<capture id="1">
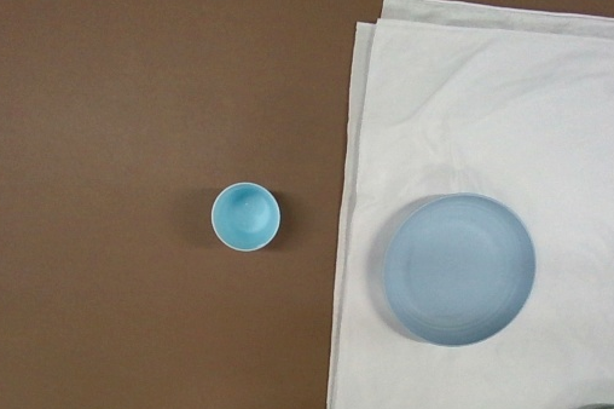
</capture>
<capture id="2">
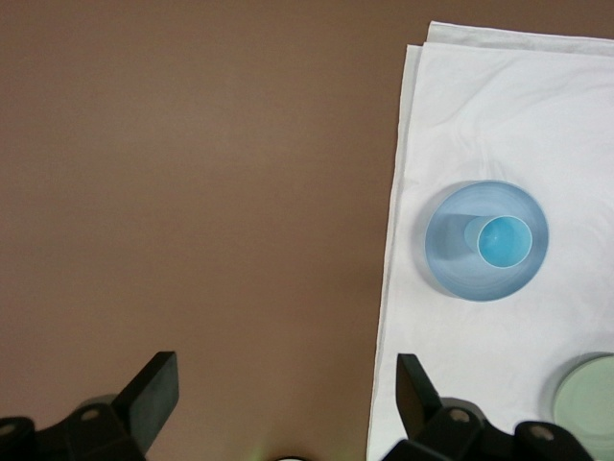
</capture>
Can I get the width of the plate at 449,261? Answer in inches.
7.8 in or so.
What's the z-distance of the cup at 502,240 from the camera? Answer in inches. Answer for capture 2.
The cup at 502,240 sits about 22.5 in away.
